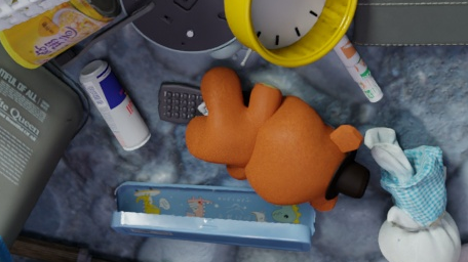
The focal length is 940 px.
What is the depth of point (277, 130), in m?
0.824
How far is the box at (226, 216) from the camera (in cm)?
98.4
